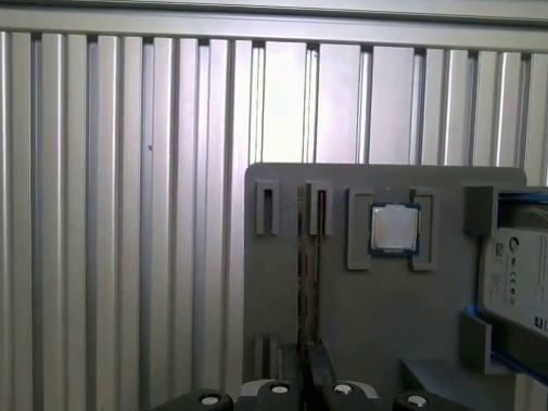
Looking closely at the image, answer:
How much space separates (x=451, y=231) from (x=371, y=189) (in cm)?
6.8

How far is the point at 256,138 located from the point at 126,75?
0.339ft

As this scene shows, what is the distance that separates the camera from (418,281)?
12.25 inches

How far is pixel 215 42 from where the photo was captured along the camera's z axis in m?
0.311

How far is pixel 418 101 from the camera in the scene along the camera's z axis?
317mm

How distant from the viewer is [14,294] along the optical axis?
1.016ft

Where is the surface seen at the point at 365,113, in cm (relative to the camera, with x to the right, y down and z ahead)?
(6.6, -6.7, 31.6)

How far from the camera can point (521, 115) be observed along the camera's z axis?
1.048ft

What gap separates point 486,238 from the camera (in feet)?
0.979

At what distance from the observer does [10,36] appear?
0.308m

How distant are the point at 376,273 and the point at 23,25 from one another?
12.16 inches

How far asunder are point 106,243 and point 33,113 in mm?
108

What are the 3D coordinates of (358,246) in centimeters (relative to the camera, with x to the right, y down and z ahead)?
(5.9, 2.9, 30.0)

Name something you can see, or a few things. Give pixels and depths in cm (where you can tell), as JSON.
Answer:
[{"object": "grey holder plate", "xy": [357, 307], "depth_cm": 31.0}, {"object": "processor chip", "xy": [395, 229], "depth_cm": 29.8}, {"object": "ram", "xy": [305, 275]}]

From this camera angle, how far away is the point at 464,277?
312mm
